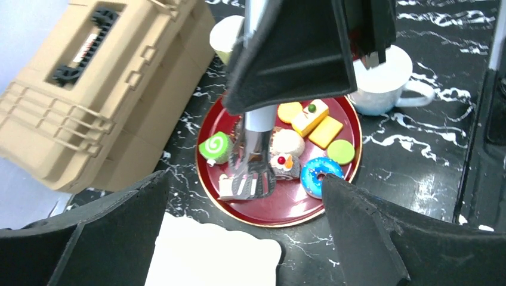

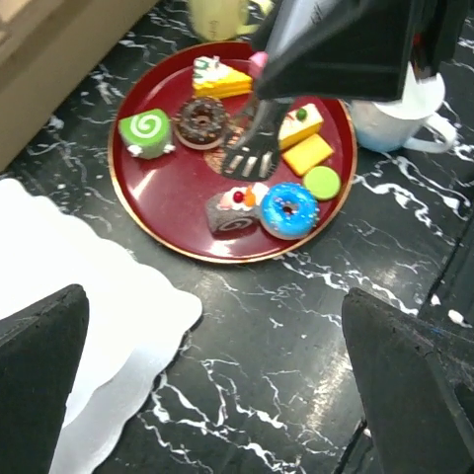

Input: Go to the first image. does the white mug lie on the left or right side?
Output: Right
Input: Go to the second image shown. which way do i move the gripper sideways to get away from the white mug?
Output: Left
